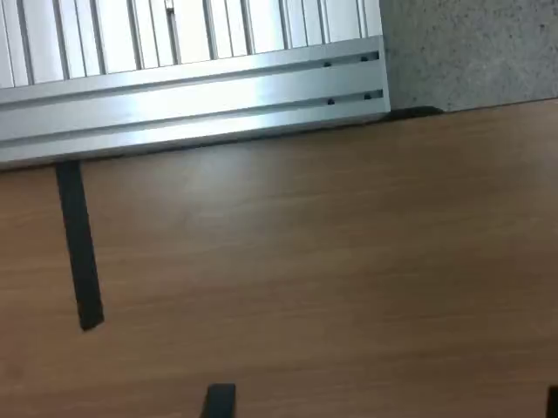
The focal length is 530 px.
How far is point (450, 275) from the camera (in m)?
0.491
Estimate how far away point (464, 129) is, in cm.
48.3
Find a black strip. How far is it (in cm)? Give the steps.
Location: (80, 244)
Edge pixels: (67, 247), (92, 243)
Apparent size = √((92 - 67)² + (247 - 243)²) = 25 px
Actual size ≈ 2.4 cm
Distance from the camera = focal length · actual size / apparent size = 530 · 2.4 / 25 = 50.9 cm
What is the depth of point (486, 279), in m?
0.489
